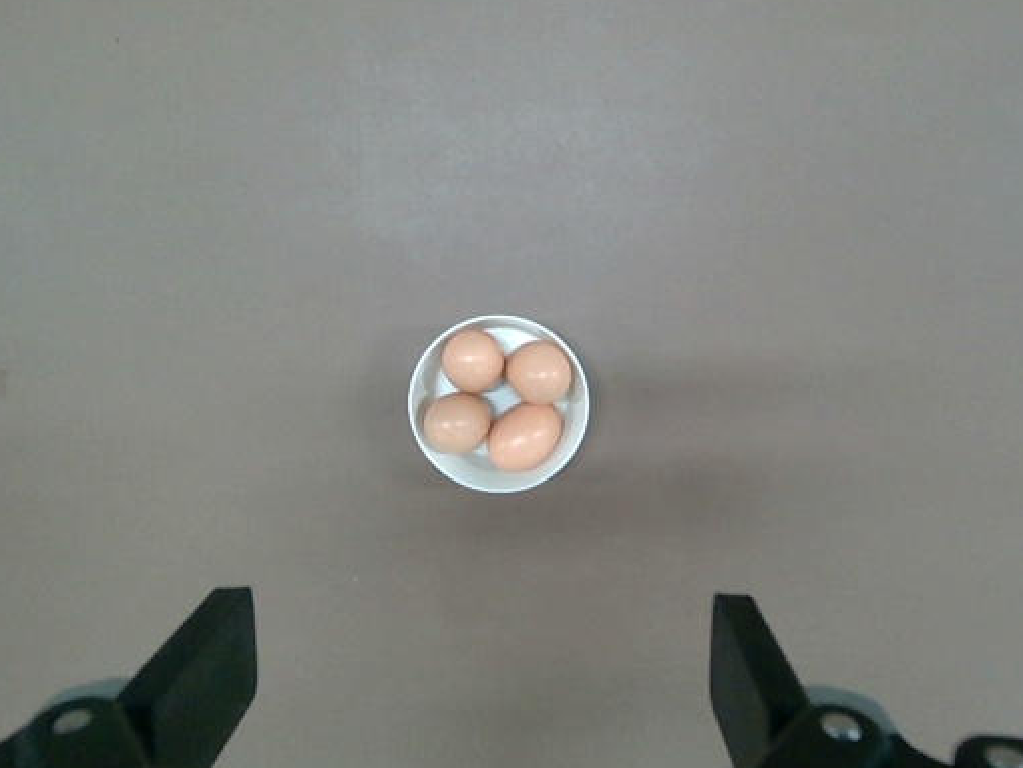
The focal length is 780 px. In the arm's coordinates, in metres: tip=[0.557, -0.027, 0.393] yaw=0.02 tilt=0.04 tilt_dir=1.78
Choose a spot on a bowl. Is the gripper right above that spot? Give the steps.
Bowl: pixel (467, 473)
Spot straight below the gripper: (524, 378)
Gap right in the image ~ -0.040 m
Gap up in the image ~ -0.067 m
Image right, in the arm's axes = (cos(yaw), sin(yaw)) = (cos(0.02), sin(0.02)) = (1.000, 0.020)
Image up, in the arm's axes = (-sin(yaw), cos(yaw)) = (-0.020, 1.000)
Move = gap right * image right + gap up * image up = -0.040 * (1.000, 0.020) + (-0.067) * (-0.020, 1.000) = (-0.039, -0.068) m
Goal = tip + move = (0.557, -0.027) + (-0.039, -0.068) = (0.518, -0.095) m
Length of the move = sqrt((-0.039)**2 + (-0.068)**2) = 0.078 m
Lined up (within 0.02 m)? 0.078 >= 0.02, so no
